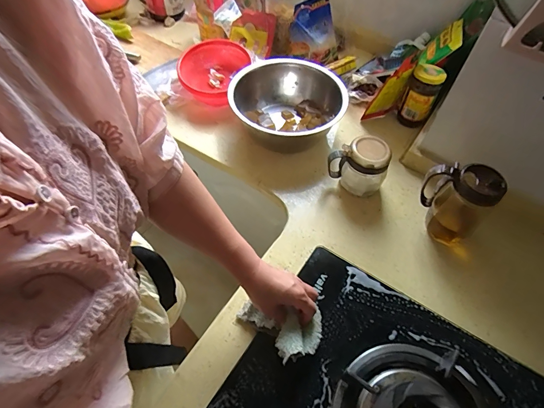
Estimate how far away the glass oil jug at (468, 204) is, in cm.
60.7
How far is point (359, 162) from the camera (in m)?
0.644
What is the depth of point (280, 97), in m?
0.713
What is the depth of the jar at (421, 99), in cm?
76.8
